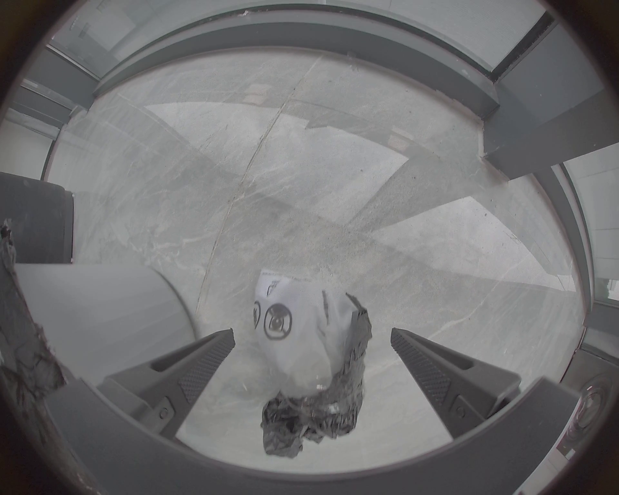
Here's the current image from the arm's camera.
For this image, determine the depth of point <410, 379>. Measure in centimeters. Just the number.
15.9

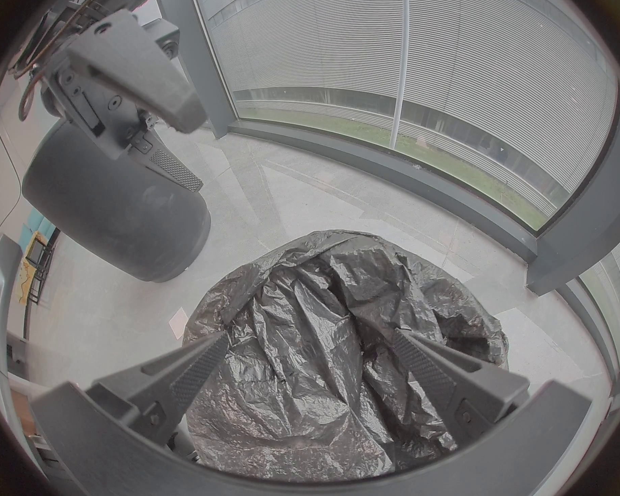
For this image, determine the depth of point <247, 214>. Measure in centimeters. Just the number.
47.4

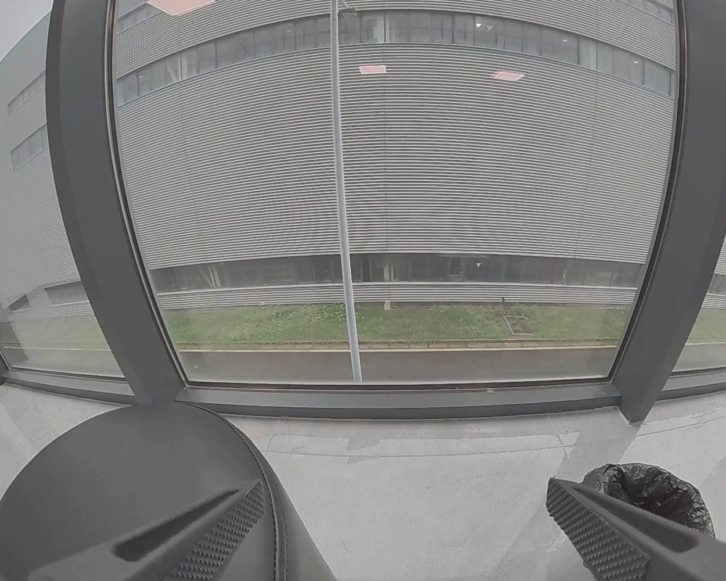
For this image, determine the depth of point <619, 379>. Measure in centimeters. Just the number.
67.7

